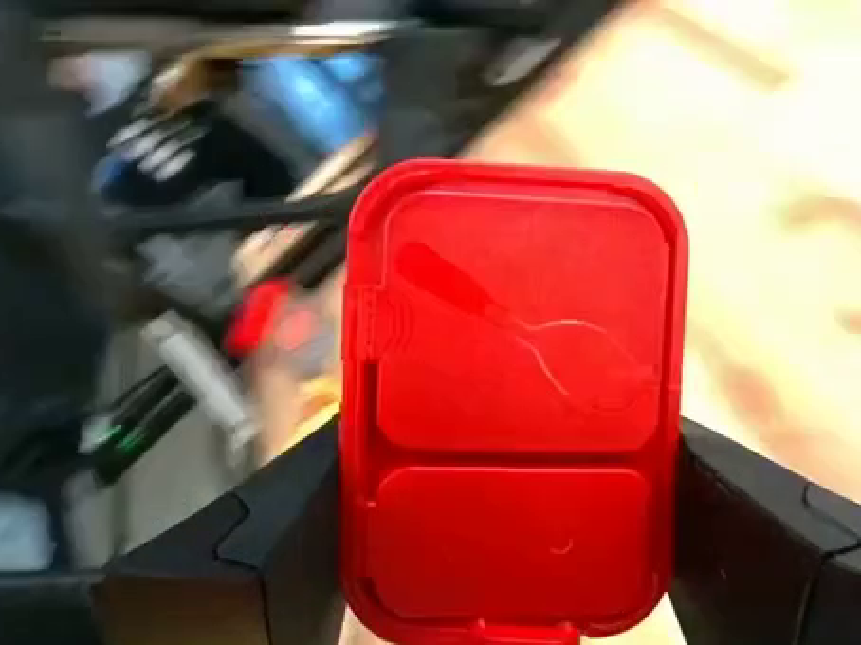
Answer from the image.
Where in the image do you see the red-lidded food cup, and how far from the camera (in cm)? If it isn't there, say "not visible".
[511, 427], 8.5 cm
